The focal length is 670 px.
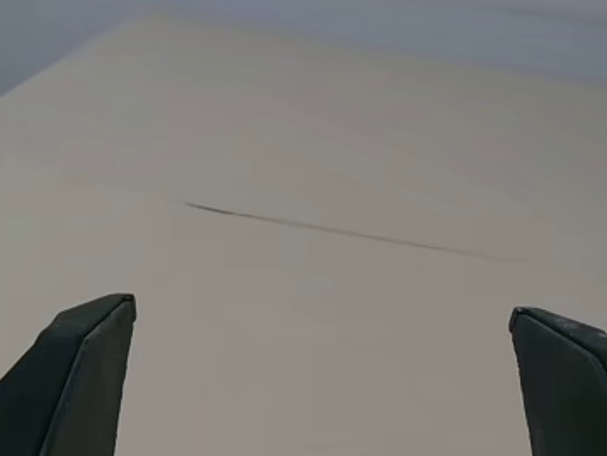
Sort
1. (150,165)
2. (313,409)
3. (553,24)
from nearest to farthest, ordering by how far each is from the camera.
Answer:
(313,409) < (150,165) < (553,24)

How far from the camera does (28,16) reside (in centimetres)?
108.9

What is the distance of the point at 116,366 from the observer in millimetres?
109

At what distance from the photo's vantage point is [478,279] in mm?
373

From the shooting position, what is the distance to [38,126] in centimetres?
51.6

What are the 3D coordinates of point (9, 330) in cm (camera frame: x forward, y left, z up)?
(28.3, 12.7, -4.4)

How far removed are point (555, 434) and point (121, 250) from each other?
0.29m

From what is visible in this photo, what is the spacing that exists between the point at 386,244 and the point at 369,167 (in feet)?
0.40

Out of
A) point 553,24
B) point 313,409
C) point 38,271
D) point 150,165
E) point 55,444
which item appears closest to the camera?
point 55,444

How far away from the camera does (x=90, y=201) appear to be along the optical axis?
0.41 meters

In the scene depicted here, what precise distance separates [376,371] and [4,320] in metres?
0.17

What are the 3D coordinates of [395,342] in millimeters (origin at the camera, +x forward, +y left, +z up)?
(311, -43, -54)

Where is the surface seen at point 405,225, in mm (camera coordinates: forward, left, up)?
(426, -63, 1)

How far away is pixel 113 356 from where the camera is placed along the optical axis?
10.7cm

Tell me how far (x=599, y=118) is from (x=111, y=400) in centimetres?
67.8

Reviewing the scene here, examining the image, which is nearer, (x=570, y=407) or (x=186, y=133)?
(x=570, y=407)

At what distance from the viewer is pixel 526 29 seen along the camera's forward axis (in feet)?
2.96

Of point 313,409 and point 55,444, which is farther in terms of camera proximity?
point 313,409

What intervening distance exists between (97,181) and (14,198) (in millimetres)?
55

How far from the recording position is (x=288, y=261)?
37.0 centimetres

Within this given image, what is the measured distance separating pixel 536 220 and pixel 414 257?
0.11 metres

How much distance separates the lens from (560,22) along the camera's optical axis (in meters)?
0.89

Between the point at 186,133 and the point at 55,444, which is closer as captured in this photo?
the point at 55,444
